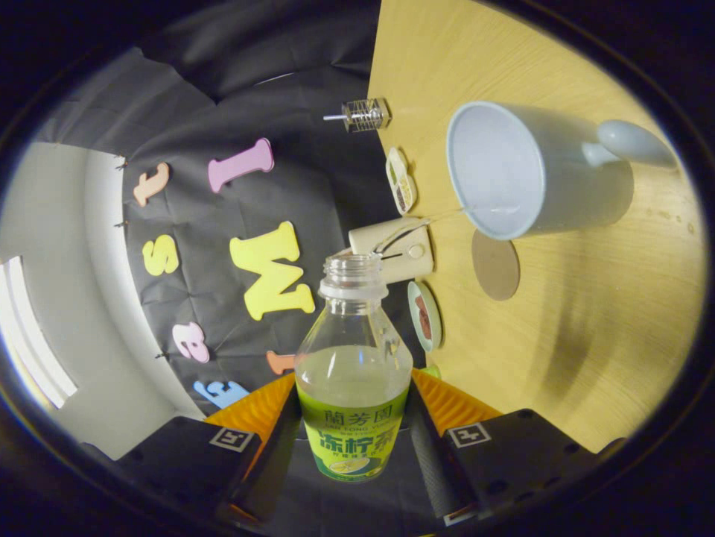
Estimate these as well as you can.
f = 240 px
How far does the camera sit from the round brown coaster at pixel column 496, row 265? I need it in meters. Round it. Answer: 0.27
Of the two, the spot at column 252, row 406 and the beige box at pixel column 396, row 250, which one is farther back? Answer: beige box at pixel column 396, row 250
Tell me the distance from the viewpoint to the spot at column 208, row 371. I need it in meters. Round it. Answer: 0.91
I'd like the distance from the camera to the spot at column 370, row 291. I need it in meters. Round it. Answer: 0.10
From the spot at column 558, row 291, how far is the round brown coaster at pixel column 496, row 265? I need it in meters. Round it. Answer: 0.11
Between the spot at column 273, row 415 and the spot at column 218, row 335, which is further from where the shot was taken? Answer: spot at column 218, row 335
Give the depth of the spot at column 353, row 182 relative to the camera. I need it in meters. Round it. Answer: 0.71
